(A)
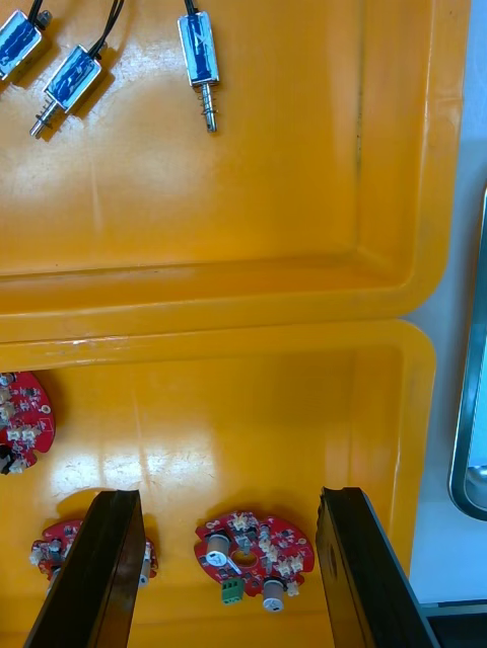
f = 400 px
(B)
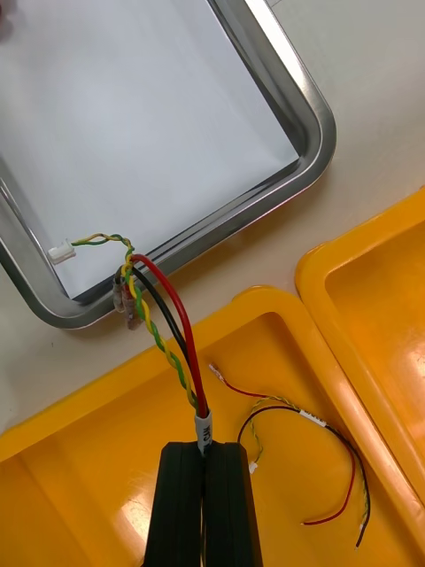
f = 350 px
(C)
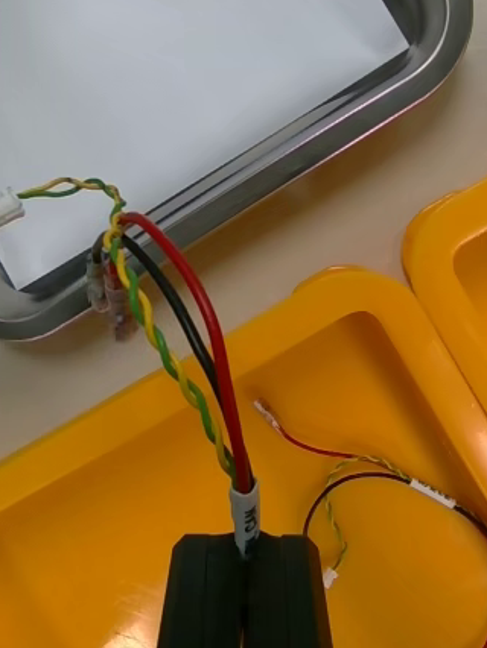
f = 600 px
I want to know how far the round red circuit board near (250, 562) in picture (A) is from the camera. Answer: 31 centimeters
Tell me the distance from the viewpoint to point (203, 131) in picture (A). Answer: 22 centimeters
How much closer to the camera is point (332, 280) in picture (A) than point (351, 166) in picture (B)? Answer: 6 centimeters
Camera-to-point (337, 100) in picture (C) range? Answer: 25 centimeters
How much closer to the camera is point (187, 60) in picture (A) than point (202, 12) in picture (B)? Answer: 6 centimeters
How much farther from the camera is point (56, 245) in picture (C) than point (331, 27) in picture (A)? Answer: 8 centimeters
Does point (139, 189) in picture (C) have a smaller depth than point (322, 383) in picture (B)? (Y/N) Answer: N
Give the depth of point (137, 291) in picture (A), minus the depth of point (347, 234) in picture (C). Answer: -7 centimeters
